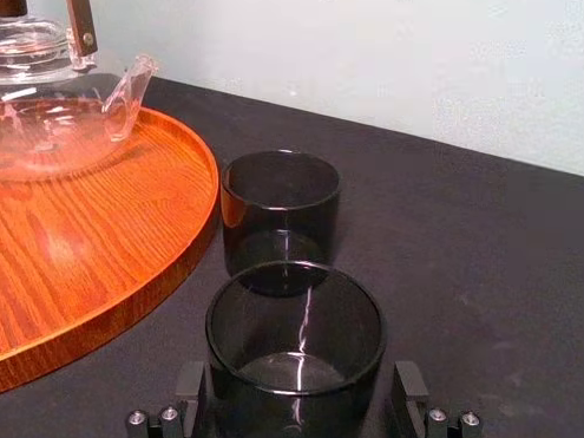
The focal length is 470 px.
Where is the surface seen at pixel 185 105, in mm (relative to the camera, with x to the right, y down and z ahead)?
(-111, -118, 489)

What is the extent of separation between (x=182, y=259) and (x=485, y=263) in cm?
18.3

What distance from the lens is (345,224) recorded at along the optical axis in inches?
12.50

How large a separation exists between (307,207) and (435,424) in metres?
0.115

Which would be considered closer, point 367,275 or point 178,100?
point 367,275

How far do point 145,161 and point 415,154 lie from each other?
0.752 feet

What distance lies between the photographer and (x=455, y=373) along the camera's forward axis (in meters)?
0.217

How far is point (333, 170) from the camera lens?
0.261 m

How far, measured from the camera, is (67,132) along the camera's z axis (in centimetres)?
32.4

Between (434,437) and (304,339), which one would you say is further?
(304,339)

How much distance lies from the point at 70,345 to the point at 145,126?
0.260m

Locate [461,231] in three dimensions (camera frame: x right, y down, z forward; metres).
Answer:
(0.115, 0.009, 0.316)

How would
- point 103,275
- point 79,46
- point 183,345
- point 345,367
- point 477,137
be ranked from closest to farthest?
point 345,367 < point 183,345 < point 103,275 < point 79,46 < point 477,137

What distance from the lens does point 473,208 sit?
34.1cm

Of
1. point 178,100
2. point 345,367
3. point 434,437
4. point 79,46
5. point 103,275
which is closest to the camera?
point 434,437

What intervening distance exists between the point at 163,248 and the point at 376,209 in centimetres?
15.1

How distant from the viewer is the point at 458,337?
236mm

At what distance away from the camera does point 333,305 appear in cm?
19.6

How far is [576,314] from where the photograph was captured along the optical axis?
25.3cm

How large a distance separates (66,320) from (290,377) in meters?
0.119

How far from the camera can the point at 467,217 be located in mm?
330

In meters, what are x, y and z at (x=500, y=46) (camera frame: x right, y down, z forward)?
(0.172, -0.141, 0.388)

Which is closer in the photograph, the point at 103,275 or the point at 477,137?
the point at 103,275
